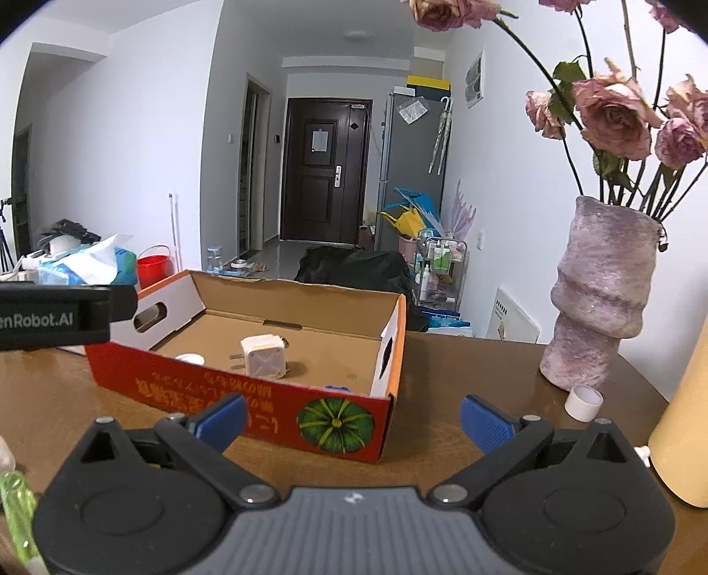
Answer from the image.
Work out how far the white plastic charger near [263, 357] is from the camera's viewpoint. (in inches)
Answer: 12.8
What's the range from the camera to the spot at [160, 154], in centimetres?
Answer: 213.5
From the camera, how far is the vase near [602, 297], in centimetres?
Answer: 29.1
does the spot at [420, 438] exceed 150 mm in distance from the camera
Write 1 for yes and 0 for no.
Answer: 1
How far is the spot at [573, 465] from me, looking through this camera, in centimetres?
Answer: 5.7
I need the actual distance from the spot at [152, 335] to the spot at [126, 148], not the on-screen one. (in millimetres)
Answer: 2904
